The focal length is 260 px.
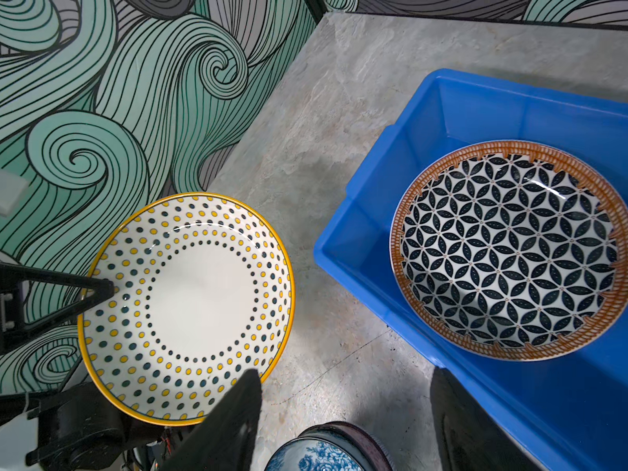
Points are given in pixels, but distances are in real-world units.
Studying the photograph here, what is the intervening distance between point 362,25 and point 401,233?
0.458 metres

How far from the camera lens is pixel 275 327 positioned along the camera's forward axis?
11.00 inches

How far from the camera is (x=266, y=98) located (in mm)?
667

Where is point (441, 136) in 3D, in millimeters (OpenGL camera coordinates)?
(173, 125, -338)

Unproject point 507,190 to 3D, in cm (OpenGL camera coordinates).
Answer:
(21.1, 4.5, -26.6)

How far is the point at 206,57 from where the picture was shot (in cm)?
55.5

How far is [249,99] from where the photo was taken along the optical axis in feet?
2.110

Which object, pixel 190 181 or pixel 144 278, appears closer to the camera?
pixel 144 278

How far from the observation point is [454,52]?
1.271ft

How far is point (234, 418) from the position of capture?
0.251 ft

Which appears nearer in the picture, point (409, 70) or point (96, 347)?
point (96, 347)

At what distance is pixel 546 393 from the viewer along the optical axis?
218 mm

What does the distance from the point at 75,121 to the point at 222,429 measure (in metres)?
0.595

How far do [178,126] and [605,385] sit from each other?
2.378ft

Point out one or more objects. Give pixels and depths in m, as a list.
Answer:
- geometric-patterned plate (513, 248): 0.250 m
- dotted plate (197, 297): 0.305 m
- blue plastic bin (486, 110): 0.262 m

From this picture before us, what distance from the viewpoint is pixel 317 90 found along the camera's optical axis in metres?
0.531

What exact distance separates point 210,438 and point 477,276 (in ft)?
0.899

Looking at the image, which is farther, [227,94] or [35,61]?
[227,94]
